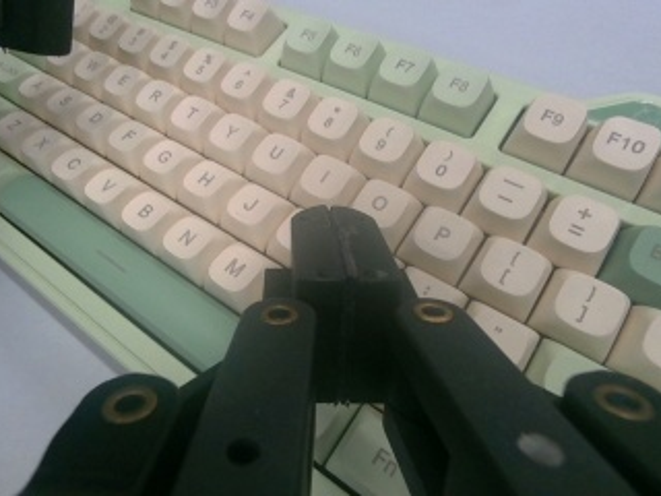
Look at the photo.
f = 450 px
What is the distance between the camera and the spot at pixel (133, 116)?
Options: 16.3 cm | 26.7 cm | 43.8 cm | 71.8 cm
16.3 cm
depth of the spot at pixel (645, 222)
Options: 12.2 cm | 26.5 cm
12.2 cm
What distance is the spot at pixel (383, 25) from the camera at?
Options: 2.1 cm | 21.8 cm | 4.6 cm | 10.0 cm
21.8 cm
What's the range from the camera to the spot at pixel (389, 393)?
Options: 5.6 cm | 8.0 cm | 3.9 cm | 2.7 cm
8.0 cm
